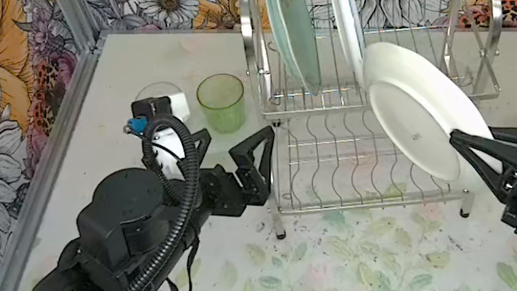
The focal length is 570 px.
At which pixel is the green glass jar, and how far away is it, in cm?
(221, 96), 105.6 cm
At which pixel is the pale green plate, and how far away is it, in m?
(290, 20), 0.846 m
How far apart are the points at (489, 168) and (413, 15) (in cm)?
72.4
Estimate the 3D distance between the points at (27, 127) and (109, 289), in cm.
64.3
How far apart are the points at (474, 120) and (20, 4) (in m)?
0.870
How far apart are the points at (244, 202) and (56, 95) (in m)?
0.734
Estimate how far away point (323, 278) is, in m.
0.901
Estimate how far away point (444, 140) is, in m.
0.544
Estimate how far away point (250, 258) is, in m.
0.920
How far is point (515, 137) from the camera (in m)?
0.519
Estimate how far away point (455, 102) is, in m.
0.525
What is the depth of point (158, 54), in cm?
122.4
